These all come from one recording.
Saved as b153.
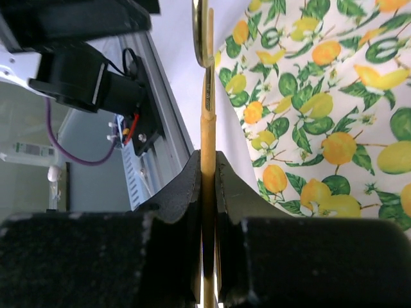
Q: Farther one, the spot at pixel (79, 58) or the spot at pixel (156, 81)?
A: The spot at pixel (156, 81).
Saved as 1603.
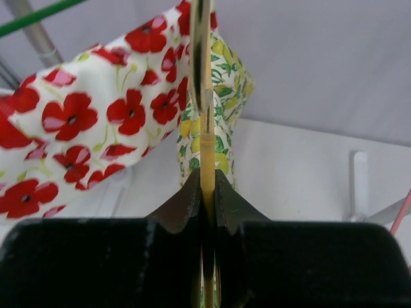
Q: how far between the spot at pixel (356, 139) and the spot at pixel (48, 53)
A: Roughly 68.9 cm.
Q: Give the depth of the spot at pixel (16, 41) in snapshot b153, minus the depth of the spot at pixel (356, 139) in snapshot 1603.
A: -49.9 cm.
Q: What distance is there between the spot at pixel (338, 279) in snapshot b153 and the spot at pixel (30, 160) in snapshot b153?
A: Roughly 94.3 cm.
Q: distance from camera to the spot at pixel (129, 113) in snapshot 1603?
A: Roughly 33.5 cm.
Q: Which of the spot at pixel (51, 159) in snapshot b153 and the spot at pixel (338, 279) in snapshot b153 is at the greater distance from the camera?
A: The spot at pixel (51, 159) in snapshot b153.
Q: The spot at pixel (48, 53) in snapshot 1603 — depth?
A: Roughly 27.2 cm.
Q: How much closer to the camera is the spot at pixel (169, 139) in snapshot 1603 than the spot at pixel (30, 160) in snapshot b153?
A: 12.5 cm.
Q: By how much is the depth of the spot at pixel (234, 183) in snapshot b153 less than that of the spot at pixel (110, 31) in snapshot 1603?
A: 42.6 cm.
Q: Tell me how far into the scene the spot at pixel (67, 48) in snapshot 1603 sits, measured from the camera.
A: Roughly 59.5 cm.
